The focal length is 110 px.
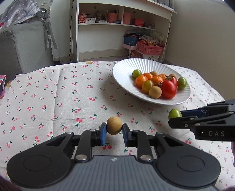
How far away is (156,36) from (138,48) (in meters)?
0.265

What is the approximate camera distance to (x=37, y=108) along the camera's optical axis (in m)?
0.195

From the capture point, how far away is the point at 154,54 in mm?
1102

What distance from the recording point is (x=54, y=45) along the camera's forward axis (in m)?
0.626

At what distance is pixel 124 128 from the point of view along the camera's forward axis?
0.414 ft

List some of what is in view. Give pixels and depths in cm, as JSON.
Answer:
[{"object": "white ribbed plate", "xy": [126, 70], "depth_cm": 29.2}, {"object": "cherry-print tabletop", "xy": [58, 103], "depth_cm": 21.2}, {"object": "tan round fruit", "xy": [114, 127], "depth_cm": 14.2}]

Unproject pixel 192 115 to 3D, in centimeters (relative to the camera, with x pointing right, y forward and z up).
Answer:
(13.9, 15.7, -2.7)

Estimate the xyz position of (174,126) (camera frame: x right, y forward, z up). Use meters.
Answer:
(0.097, 0.152, -0.041)

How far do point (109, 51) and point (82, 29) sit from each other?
0.451 meters

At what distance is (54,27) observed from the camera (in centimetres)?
78.7

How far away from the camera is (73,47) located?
83.4cm

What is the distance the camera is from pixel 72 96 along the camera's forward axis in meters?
0.232

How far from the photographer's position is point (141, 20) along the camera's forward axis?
0.974 m

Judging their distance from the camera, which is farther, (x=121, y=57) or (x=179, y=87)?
(x=121, y=57)

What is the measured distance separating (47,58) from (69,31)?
0.444 metres

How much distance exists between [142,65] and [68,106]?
24.7 cm

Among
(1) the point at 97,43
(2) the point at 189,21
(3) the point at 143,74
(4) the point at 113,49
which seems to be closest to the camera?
(3) the point at 143,74

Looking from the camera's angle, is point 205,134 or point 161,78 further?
point 161,78
